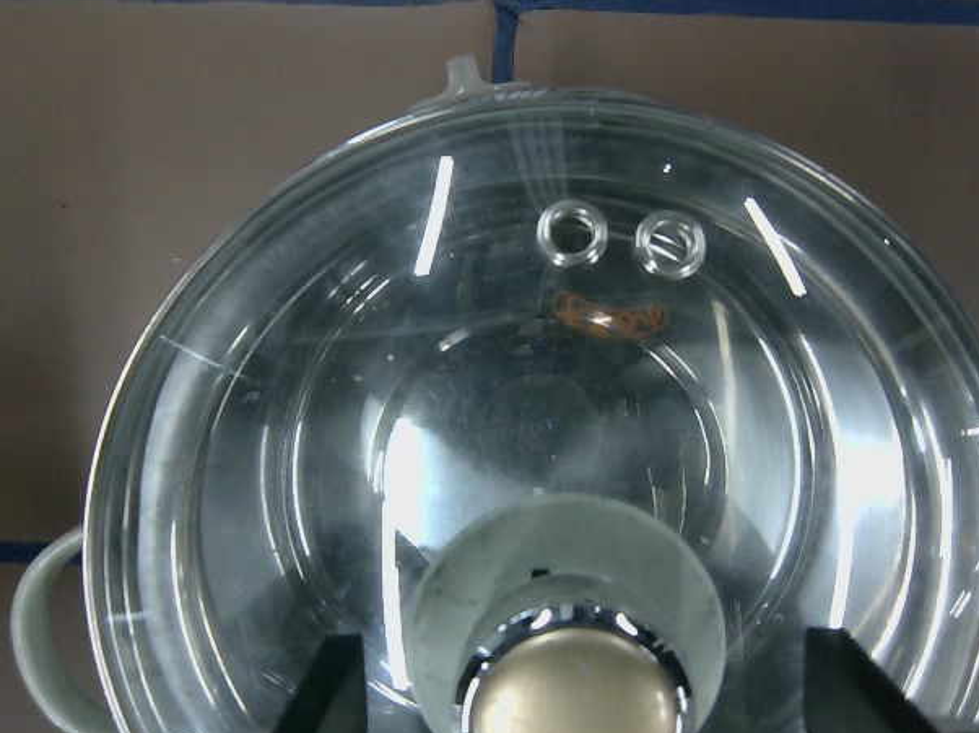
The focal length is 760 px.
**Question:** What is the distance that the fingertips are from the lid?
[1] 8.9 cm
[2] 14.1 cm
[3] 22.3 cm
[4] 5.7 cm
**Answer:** 2

